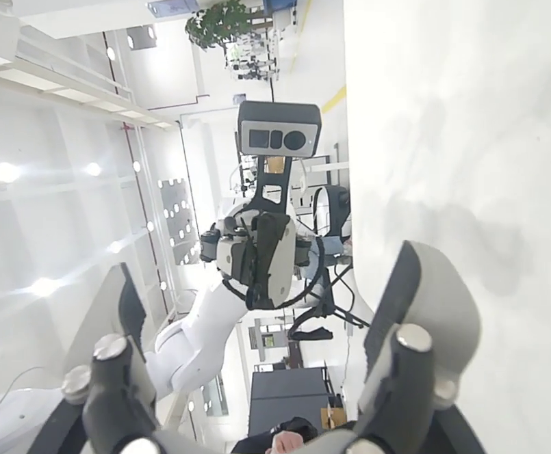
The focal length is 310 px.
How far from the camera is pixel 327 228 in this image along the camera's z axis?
303.9 cm

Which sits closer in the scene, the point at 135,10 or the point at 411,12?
the point at 411,12

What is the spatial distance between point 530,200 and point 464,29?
0.425 ft

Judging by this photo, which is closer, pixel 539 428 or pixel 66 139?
pixel 539 428

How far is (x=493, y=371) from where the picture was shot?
20.6 centimetres

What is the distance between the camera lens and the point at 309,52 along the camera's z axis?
4.50 meters

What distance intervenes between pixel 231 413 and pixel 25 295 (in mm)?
4181

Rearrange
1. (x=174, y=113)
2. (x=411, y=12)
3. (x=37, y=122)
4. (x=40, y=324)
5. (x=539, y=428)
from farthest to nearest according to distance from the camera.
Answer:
(x=174, y=113)
(x=37, y=122)
(x=40, y=324)
(x=411, y=12)
(x=539, y=428)

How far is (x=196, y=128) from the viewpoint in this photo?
269.43 inches

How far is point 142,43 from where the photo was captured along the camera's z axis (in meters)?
6.46

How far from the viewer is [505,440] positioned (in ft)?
0.64

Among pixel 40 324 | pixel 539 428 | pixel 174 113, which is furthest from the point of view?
pixel 174 113

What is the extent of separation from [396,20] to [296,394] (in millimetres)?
5081

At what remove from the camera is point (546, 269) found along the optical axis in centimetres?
16.6

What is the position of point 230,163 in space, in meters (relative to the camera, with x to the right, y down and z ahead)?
(-1.039, -1.388, 6.898)

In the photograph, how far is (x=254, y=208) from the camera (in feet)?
1.04

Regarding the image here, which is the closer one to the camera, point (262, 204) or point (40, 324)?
point (262, 204)

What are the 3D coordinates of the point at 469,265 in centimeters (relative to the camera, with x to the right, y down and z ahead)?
(14.0, 3.0, 22.8)

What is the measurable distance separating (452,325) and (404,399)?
0.02 meters

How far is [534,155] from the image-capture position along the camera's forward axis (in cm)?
17.2

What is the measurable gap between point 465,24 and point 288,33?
20.886 ft

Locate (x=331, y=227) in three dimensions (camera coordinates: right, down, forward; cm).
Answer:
(52.6, 2.2, 298.7)

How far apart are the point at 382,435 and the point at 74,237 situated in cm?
611.7
